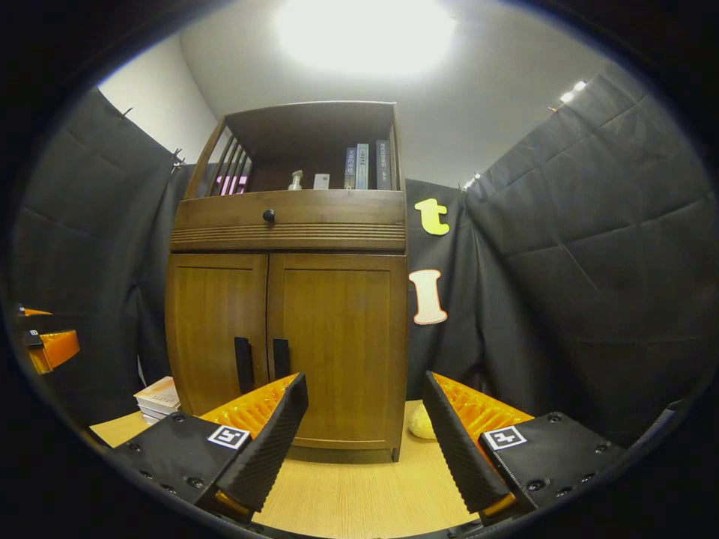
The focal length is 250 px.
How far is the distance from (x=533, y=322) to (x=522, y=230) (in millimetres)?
450

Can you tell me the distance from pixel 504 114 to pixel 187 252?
232.8 cm

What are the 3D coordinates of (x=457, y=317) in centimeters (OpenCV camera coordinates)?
(54.2, 29.6, 123.3)

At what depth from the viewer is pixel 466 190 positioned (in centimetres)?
147.3

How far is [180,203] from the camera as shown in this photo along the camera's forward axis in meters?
0.478

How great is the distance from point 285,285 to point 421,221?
3.753 ft

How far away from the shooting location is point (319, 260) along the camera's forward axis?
46.6cm

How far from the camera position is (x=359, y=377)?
0.432m

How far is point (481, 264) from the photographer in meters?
1.191

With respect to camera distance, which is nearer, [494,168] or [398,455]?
[398,455]

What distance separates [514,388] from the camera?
0.767 meters

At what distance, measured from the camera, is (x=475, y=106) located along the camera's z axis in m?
1.370

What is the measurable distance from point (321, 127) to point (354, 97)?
1301 millimetres

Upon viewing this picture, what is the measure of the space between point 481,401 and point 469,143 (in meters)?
2.110

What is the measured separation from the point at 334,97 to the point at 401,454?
8.019 feet

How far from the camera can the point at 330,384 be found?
0.430 m

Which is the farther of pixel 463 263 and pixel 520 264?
pixel 463 263

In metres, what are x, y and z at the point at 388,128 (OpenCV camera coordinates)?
(0.095, -0.555, 0.704)

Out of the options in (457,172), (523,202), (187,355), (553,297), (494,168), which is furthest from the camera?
(457,172)

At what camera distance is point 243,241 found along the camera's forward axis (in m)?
0.468

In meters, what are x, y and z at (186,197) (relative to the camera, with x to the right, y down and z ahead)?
(-0.466, -0.222, 0.501)

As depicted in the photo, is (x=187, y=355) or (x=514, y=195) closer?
(x=187, y=355)

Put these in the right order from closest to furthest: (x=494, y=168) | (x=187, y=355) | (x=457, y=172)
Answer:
(x=187, y=355) → (x=494, y=168) → (x=457, y=172)
